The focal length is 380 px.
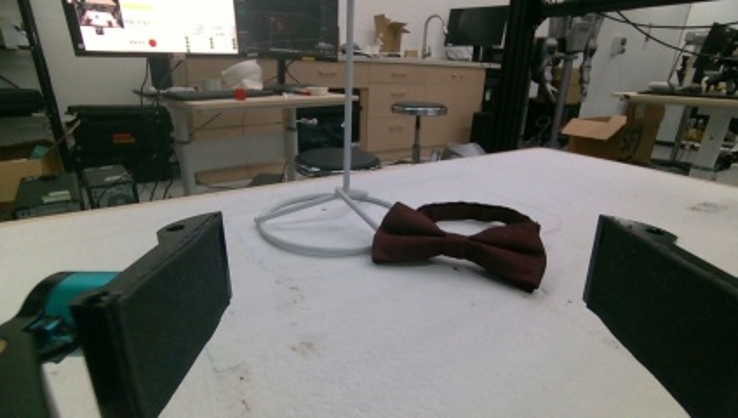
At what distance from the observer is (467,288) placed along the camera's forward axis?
251mm

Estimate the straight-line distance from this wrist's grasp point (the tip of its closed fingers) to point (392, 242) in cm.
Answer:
16.4

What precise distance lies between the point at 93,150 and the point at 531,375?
2851 millimetres

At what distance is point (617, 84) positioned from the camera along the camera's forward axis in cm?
375.6

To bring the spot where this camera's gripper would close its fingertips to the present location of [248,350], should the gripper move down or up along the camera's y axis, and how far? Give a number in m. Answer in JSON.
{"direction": "down", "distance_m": 0.064}

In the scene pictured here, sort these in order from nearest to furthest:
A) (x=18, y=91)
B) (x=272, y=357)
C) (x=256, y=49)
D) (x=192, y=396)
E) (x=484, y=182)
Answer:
(x=192, y=396) < (x=272, y=357) < (x=484, y=182) < (x=256, y=49) < (x=18, y=91)

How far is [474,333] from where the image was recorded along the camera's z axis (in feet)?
0.679

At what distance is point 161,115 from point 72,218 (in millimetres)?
2495

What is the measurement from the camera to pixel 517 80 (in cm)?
178.0

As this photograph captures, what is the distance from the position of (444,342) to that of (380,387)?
47 mm

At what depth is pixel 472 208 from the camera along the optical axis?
0.357m

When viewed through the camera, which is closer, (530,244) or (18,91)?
(530,244)

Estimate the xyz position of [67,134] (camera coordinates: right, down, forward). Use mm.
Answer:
(-1830, -449, 2267)

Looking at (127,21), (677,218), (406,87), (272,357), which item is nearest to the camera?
(272,357)

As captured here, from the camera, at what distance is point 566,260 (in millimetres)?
292

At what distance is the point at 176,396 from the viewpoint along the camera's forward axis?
0.161 metres

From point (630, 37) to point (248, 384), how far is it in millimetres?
4611

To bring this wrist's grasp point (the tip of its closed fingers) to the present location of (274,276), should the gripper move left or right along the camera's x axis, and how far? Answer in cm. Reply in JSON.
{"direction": "left", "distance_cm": 7.4}

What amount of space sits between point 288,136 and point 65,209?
1073 mm

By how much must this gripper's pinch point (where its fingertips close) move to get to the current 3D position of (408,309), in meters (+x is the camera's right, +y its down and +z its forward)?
(0.014, 0.052, 0.113)

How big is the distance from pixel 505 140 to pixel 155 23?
1.616 metres

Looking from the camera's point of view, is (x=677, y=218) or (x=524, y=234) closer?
(x=524, y=234)

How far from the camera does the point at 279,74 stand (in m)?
2.064

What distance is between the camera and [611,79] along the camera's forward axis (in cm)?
377.5

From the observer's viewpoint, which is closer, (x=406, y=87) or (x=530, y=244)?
(x=530, y=244)

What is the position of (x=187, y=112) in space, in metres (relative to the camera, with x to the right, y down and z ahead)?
(-0.784, -0.417, 1.619)

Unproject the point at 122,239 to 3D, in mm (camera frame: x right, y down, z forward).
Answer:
(-197, 24, 299)
